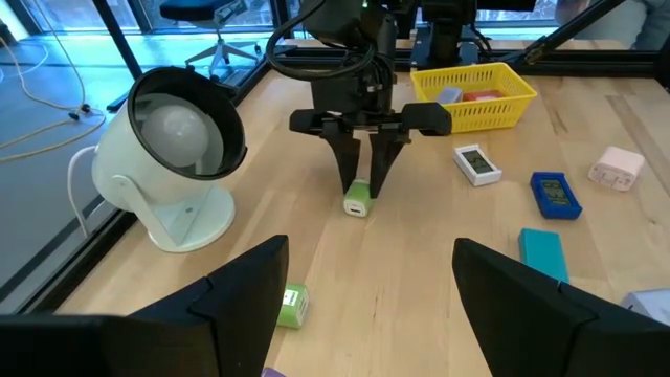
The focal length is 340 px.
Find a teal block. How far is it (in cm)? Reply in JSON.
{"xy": [540, 247], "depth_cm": 32.6}
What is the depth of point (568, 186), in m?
0.386
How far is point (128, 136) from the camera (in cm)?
27.2
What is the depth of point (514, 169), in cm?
43.5
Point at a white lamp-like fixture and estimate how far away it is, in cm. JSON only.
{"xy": [171, 148], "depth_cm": 30.5}
